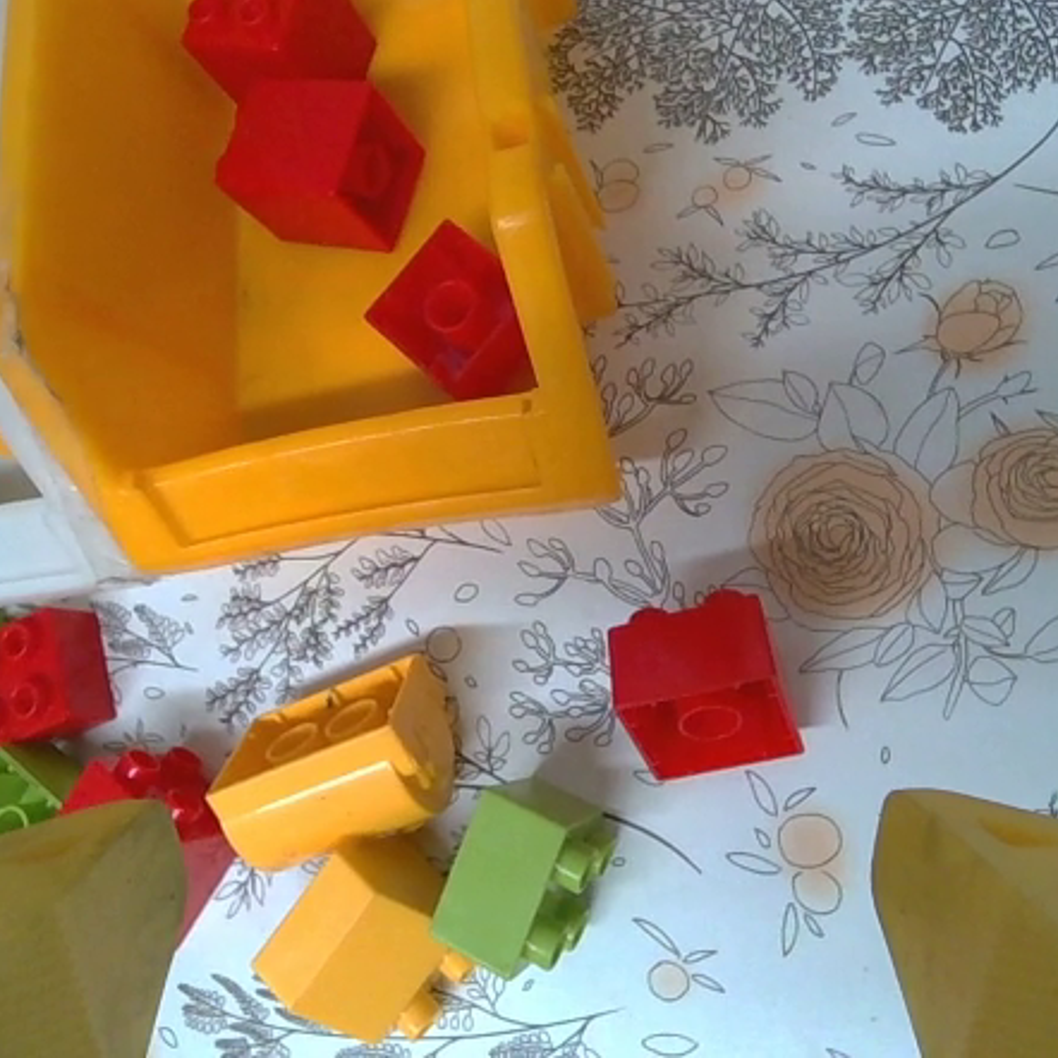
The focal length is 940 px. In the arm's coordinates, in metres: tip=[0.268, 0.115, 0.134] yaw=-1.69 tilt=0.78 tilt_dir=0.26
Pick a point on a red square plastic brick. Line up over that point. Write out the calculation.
Red square plastic brick: at (697, 692)
Spot straight below the gripper: (713, 786)
Gap right in the image ≈ 0.004 m
Gap up in the image ≈ 0.019 m
Image right, in the arm's axes = (cos(yaw), sin(yaw)) = (cos(-1.69), sin(-1.69)) = (-0.119, -0.993)
Image up, in the arm's axes = (-sin(yaw), cos(yaw)) = (0.993, -0.119)
Move = gap right · image right + gap up · image up = 0.004 · (-0.119, -0.993) + 0.019 · (0.993, -0.119) = (0.018, -0.006) m
New position = tip + move = (0.268, 0.115) + (0.018, -0.006) = (0.286, 0.109) m
Distance to move = √(0.018² + (-0.006)²) = 0.019 m
Lined up before the move (within 0.02 m)? 0.019 < 0.02, so yes
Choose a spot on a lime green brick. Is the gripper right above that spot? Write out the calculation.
Lime green brick: at (534, 853)
Spot straight below the gripper: (713, 786)
Gap right in the image ≈ -0.030 m
Gap up in the image ≈ -0.012 m
Image right, in the arm's axes = (cos(yaw), sin(yaw)) = (cos(-1.69), sin(-1.69)) = (-0.119, -0.993)
Image up, in the arm's axes = (-sin(yaw), cos(yaw)) = (0.993, -0.119)
Move = gap right · image right + gap up · image up = -0.030 · (-0.119, -0.993) + (-0.012) · (0.993, -0.119) = (-0.008, 0.031) m
New position = tip + move = (0.268, 0.115) + (-0.008, 0.031) = (0.260, 0.146) m
Distance to move = √((-0.008)² + 0.031²) = 0.032 m
Lined up (within 0.02 m)? 0.032 ≥ 0.02, so no
